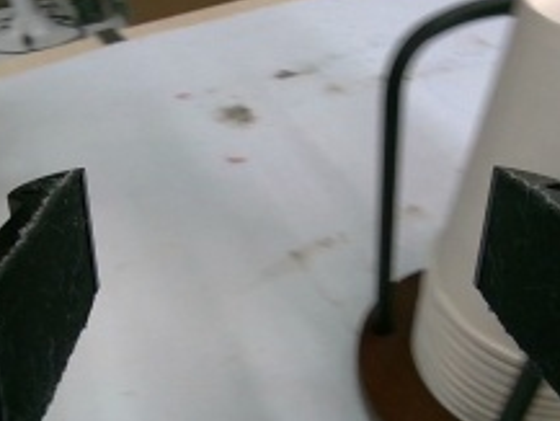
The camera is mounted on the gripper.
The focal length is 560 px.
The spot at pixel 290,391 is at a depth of two hundred seventeen millimetres.
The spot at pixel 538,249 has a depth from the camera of ninety-five millimetres.
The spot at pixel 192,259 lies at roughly two hundred seventy-eight millimetres from the camera.
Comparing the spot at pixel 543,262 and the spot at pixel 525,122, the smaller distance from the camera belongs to the spot at pixel 543,262.
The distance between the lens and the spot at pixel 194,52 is four hundred seventy-three millimetres.
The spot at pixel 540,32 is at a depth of one hundred twenty-eight millimetres.
